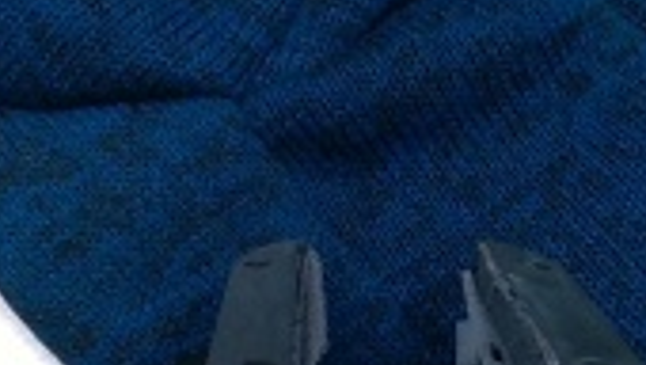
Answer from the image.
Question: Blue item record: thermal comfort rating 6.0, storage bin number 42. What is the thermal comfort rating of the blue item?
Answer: 6.0

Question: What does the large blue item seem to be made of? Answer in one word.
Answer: Yarn

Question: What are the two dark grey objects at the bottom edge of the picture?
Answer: The gripper's fingers

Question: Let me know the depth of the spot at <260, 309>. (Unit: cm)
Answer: Roughly 8.4 cm.

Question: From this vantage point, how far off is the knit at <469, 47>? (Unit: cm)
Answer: Maybe 12.5 cm.

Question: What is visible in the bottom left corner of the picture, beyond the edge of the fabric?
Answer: A plain white surface shows there.

